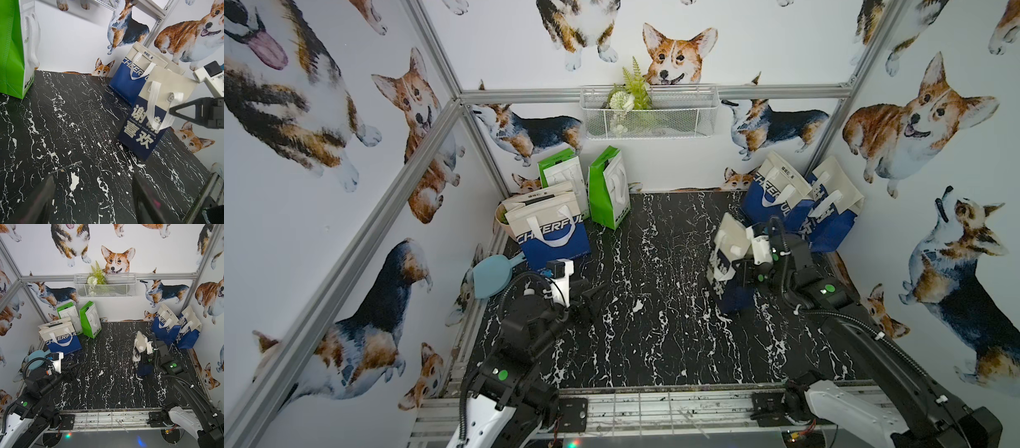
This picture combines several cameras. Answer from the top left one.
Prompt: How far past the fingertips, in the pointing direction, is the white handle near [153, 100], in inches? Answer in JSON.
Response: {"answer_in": 11}

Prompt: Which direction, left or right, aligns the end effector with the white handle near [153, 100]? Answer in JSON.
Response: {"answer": "right"}

